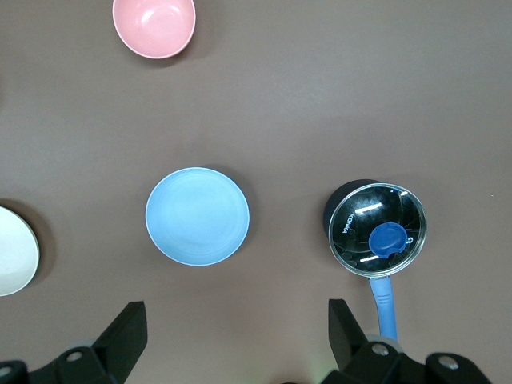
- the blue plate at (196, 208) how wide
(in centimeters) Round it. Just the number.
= 20
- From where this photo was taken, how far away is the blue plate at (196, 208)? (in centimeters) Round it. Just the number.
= 61
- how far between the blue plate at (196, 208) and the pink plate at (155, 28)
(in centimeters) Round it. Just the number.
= 33
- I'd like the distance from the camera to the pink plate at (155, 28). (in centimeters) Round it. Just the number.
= 54
